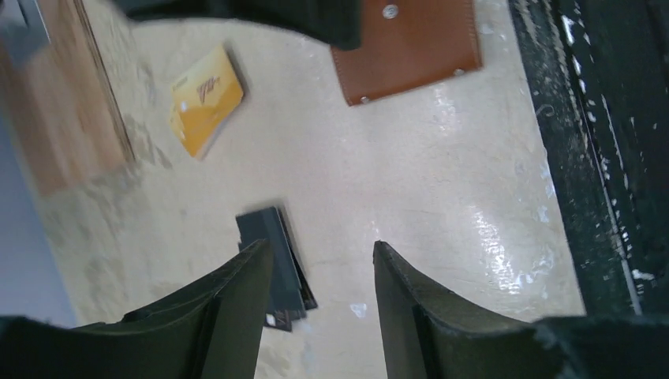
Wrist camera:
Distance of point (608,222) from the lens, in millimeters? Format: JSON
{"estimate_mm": 228}
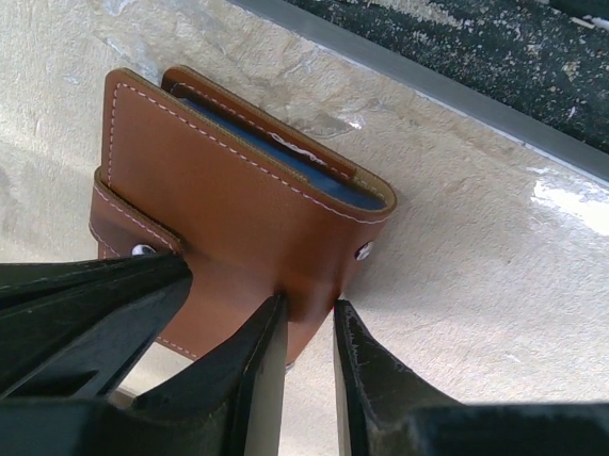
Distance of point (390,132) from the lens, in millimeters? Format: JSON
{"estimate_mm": 113}
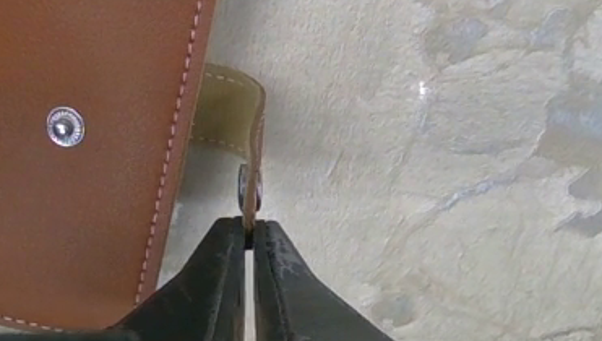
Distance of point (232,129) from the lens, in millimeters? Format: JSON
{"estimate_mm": 171}
